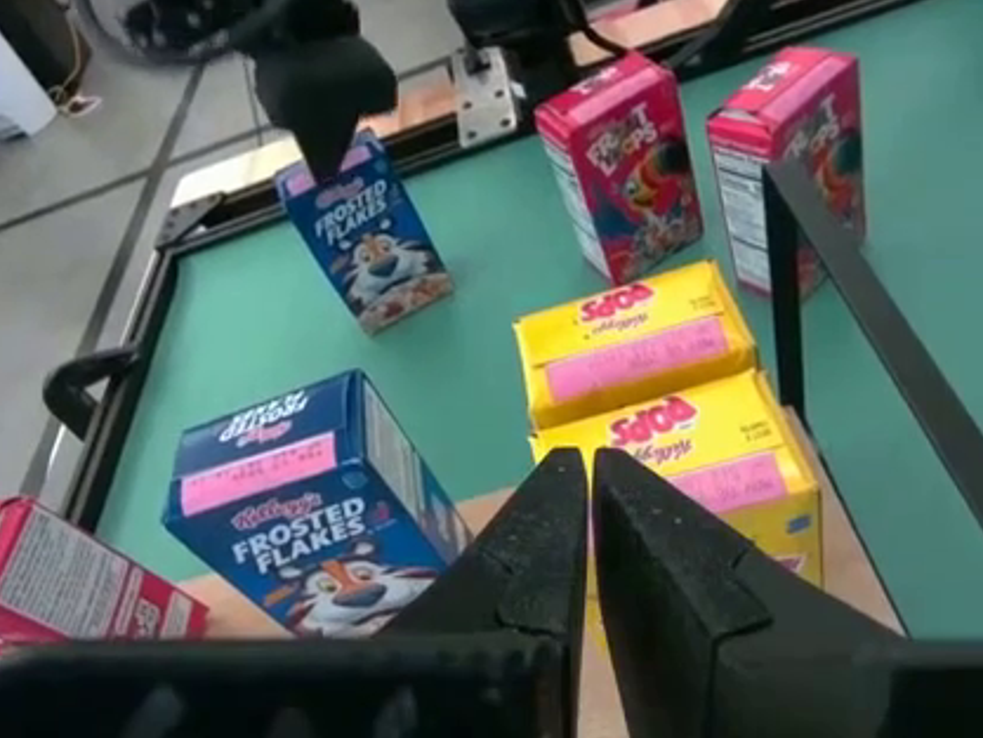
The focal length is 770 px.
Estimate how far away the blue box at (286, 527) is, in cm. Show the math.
Real size ≈ 7.9 cm
Edges: (220, 573), (409, 443)
Apparent size = √((409 - 220)² + (573 - 443)²) = 229 px
Depth = focal length × real size / apparent size = 770 × 7.9 / 229 = 26.6 cm
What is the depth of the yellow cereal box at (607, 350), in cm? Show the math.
Real size ≈ 6.7 cm
Edges: (525, 375), (737, 311)
Apparent size = √((737 - 525)² + (375 - 311)²) = 221 px
Depth = focal length × real size / apparent size = 770 × 6.7 / 221 = 23.3 cm
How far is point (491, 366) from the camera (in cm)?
47.7
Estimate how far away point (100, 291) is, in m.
2.44
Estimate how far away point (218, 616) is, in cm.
36.6
